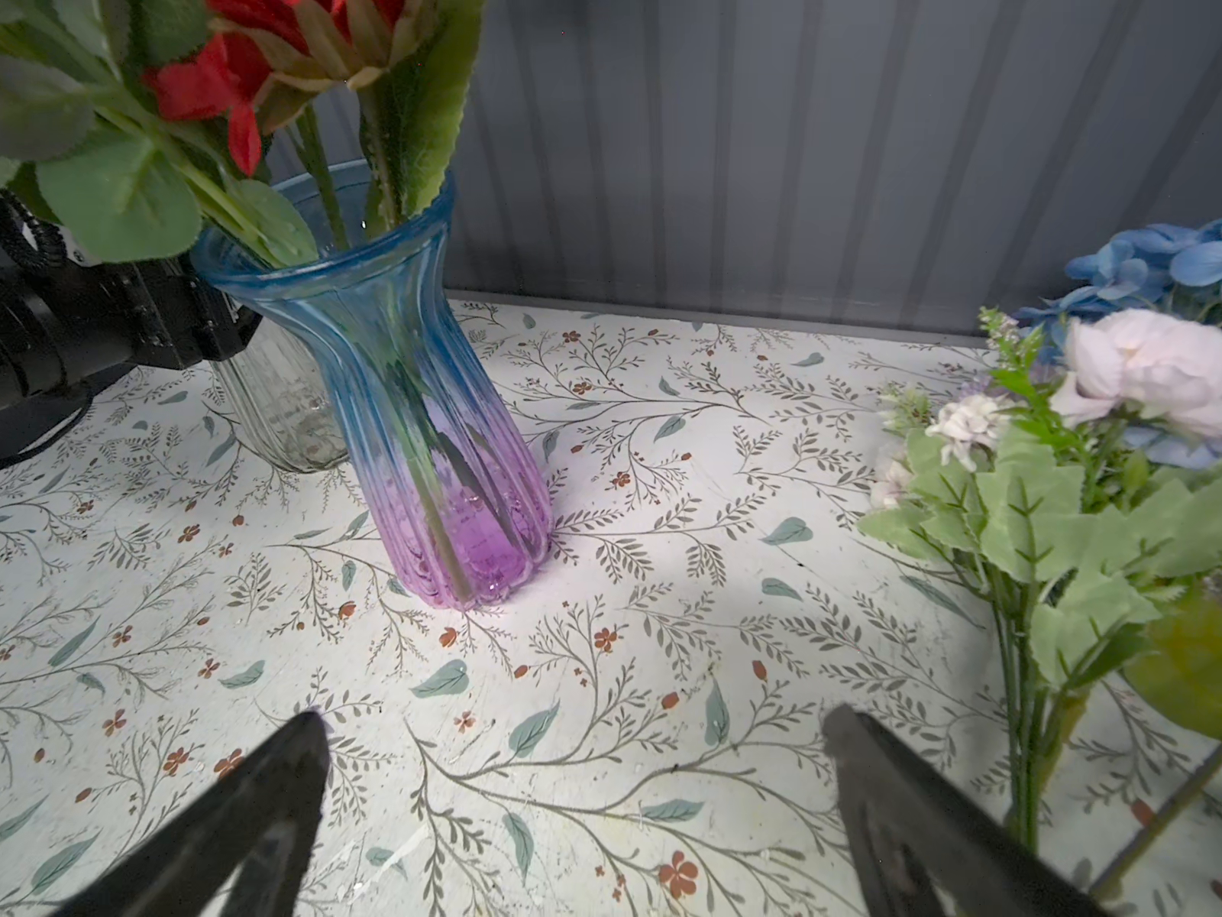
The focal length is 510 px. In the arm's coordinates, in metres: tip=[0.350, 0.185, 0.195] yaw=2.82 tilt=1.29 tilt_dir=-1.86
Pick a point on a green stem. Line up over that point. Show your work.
Green stem: at (1107, 886)
Spot straight below the gripper: (636, 904)
Gap right in the picture ≈ 0.182 m
Gap up in the picture ≈ 0.000 m
Picture right, in the arm's axes = (cos(yaw), sin(yaw)) = (cos(2.82), sin(2.82)) = (-0.949, 0.316)
Picture up, in the arm's axes = (-sin(yaw), cos(yaw)) = (-0.316, -0.949)
Move = gap right * picture right + gap up * picture up = 0.182 * (-0.949, 0.316) + 0.000 * (-0.316, -0.949) = (-0.173, 0.058) m
New position = tip + move = (0.350, 0.185) + (-0.173, 0.058) = (0.177, 0.243) m
Length of the move = sqrt((-0.173)^2 + 0.058^2) = 0.182 m
Lined up already (within 0.02 m)? 0.182 >= 0.02, so no
